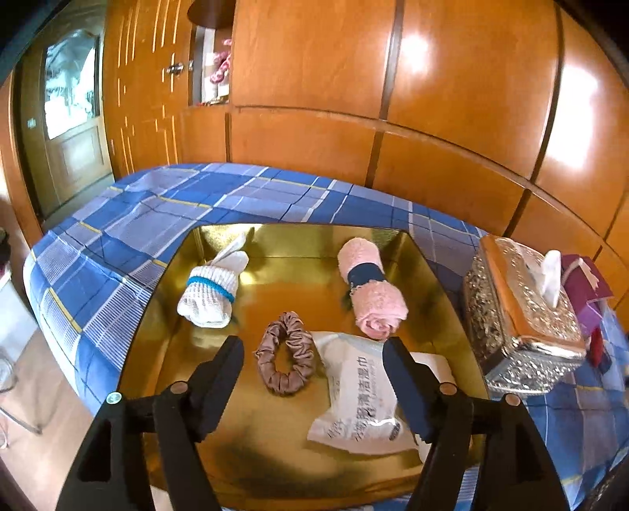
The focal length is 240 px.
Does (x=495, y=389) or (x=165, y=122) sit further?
(x=165, y=122)

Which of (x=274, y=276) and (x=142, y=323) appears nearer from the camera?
(x=142, y=323)

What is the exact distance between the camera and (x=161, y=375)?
0.179 metres

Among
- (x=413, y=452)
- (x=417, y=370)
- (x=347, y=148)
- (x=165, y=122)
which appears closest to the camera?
(x=417, y=370)

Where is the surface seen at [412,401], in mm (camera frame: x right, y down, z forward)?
(36, 45, 72)

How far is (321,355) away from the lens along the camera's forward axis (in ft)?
0.628

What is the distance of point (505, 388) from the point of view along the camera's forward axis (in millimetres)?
158

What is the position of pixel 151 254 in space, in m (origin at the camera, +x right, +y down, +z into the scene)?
(-0.236, -0.030, 0.299)

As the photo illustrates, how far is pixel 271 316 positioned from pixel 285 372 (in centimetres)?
6.7

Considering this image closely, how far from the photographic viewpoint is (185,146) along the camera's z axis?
612mm

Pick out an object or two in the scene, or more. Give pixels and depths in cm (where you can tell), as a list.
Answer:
- brown scrunchie [285,353]: 20.6 cm
- silver tissue box [522,314]
- gold tray [275,464]: 14.2 cm
- blue plaid sheet [130,236]: 32.6 cm
- blue band [223,290]
- dark band [366,275]

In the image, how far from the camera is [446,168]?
1.420 feet

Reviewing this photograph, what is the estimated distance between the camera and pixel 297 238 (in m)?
0.298

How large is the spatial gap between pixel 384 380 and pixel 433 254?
0.838 feet

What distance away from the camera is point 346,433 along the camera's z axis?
14.0 cm

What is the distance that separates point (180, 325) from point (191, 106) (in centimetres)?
74.0

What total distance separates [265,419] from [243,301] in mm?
129

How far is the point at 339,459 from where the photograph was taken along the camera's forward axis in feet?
0.482
